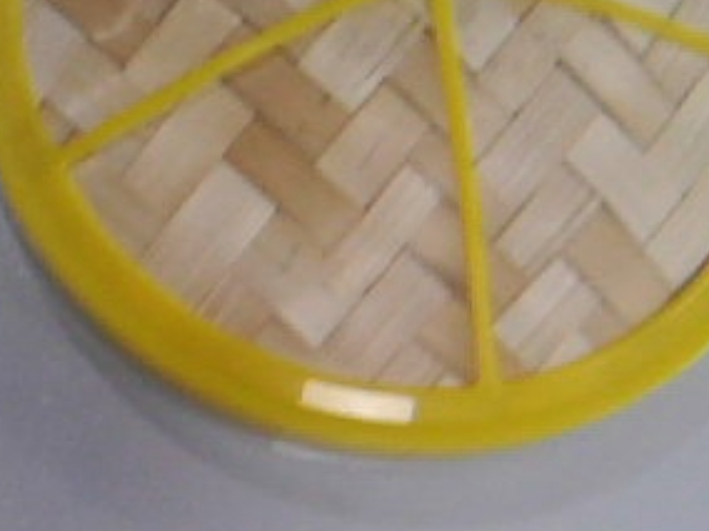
What's the depth to the lid at (398, 83)? Answer in centimetres. No need to be exact. 29
Would the surface at (148, 280) be more than 11 centimetres from the camera in this shot? yes
Estimate the camera's range to the surface at (365, 248). Answer in centimetres. No need to be exact. 28
